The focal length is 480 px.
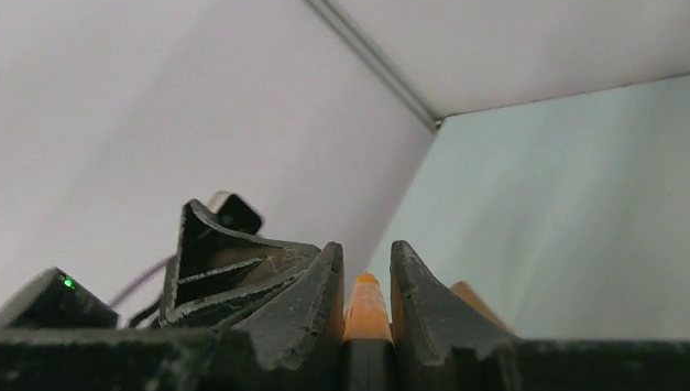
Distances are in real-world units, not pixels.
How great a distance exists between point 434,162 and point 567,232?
0.34 meters

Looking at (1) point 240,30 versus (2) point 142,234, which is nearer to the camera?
(2) point 142,234

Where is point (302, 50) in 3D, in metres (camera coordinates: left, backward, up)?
(0.073, -0.819, 0.249)

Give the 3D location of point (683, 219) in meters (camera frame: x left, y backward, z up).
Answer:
(-0.351, -0.468, -0.025)

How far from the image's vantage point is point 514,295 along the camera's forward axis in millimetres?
567

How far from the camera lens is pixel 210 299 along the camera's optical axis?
253 millimetres

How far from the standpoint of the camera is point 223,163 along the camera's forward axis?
75.0 centimetres

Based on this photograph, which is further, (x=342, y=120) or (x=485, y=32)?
(x=342, y=120)

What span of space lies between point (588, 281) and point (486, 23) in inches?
15.53

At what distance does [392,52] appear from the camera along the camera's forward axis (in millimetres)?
856

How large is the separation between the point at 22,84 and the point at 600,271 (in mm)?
726

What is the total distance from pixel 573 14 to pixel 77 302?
626mm

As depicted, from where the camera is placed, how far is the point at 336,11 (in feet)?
2.73

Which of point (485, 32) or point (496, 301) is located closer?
point (496, 301)

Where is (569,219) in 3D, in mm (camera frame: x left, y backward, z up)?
(-279, -573, -30)

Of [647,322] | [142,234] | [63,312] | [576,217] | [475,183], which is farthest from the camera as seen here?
[475,183]

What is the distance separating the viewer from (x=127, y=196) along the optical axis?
676 mm

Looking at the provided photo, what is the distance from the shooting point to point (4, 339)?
37mm

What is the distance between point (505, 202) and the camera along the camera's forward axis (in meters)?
0.67

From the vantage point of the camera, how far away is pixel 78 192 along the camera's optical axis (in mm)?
644

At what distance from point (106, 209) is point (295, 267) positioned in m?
0.51

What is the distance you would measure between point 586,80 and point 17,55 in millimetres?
764

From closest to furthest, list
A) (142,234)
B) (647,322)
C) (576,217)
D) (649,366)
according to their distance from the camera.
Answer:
(649,366) → (647,322) → (576,217) → (142,234)
